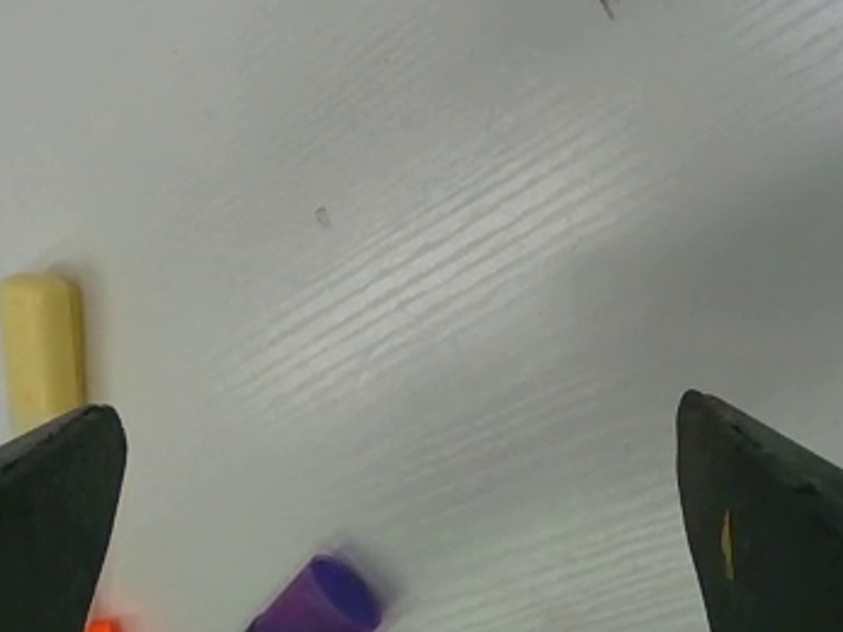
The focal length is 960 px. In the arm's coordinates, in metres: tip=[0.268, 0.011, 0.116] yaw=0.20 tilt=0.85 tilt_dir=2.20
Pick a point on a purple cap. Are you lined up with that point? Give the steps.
Purple cap: at (324, 613)
Going straight down, the gripper lands at: (575, 331)
Error right in the picture ≈ -0.065 m
Error up in the picture ≈ -0.080 m
Picture right, in the arm's axes = (cos(yaw), sin(yaw)) = (cos(0.20), sin(0.20)) = (0.980, 0.199)
Picture up, in the arm's axes = (-sin(yaw), cos(yaw)) = (-0.199, 0.980)
Move = error right × picture right + error up × picture up = -0.065 × (0.980, 0.199) + (-0.080) × (-0.199, 0.980) = (-0.048, -0.091) m
Target = tip + move = (0.268, 0.011) + (-0.048, -0.091) = (0.220, -0.080) m
Length of the move = √((-0.048)² + (-0.091)²) = 0.103 m
Lined up (within 0.02 m)? 0.103 ≥ 0.02, so no
